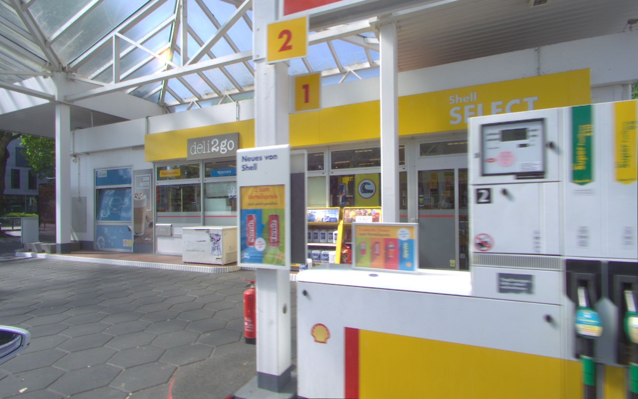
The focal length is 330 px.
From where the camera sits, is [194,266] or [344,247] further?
[194,266]

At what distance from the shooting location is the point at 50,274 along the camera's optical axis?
777 centimetres

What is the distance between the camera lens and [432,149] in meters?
8.54

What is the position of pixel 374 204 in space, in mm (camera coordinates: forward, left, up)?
(7533, -1269, 29)

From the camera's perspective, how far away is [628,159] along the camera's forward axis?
59.7 inches

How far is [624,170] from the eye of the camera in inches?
59.9

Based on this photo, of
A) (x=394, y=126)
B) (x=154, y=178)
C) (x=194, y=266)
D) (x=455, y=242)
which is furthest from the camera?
(x=154, y=178)

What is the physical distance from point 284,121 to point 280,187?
51 cm

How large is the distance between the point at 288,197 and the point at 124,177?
1079cm

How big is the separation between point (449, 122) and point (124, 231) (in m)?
10.5

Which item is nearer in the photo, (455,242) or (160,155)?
(455,242)

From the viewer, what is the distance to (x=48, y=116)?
12.4 metres

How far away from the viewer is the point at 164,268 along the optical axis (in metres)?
8.40

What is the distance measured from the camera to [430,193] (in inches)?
436

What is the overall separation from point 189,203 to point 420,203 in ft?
29.5

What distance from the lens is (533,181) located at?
162cm

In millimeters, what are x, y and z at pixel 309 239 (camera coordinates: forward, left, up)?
(2577, 77, -254)

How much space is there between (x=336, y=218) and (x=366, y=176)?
4.60 ft

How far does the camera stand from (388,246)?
20.8 feet

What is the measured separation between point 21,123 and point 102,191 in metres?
5.48

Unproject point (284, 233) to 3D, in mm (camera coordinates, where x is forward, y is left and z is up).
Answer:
(2393, 254, -197)

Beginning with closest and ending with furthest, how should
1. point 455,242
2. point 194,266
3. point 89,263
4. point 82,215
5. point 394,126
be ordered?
point 394,126, point 455,242, point 194,266, point 89,263, point 82,215

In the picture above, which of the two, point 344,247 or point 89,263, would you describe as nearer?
point 344,247
